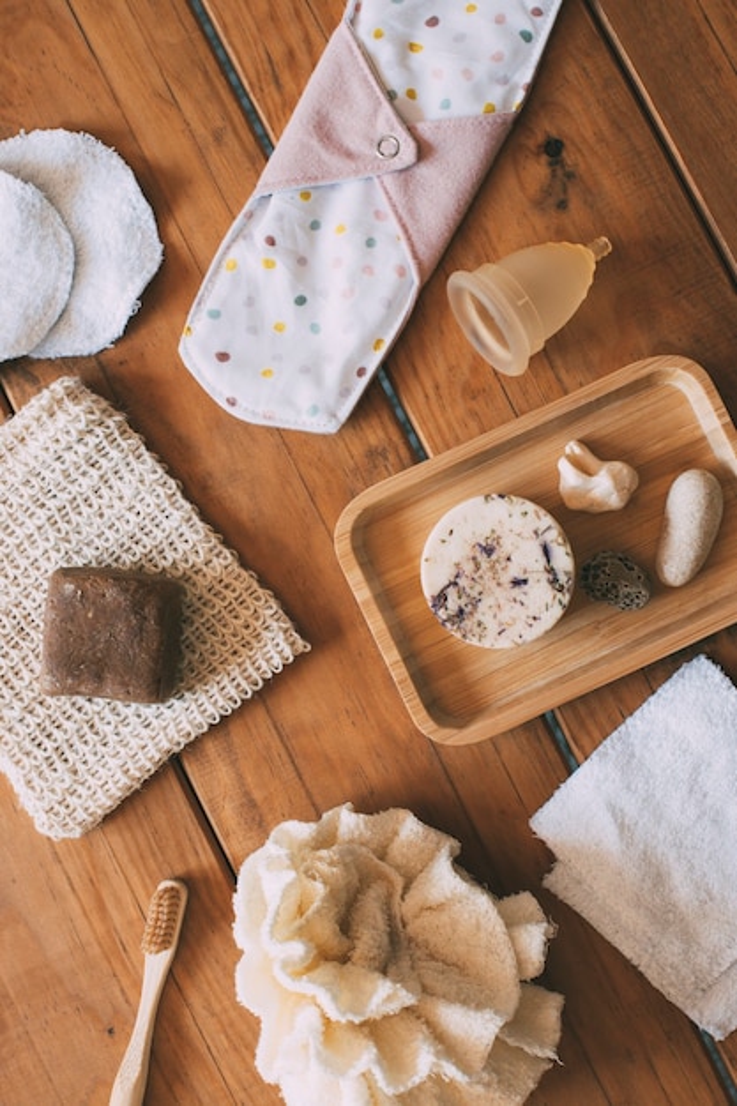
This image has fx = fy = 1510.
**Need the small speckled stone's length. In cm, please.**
About 2.8 centimeters.

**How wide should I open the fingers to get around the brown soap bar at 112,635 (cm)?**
About 5.3 centimeters.

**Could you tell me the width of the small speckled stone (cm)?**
About 1.9 centimeters.

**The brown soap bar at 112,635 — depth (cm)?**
About 59.1 centimeters.

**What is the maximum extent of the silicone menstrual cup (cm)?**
About 6.5 centimeters.

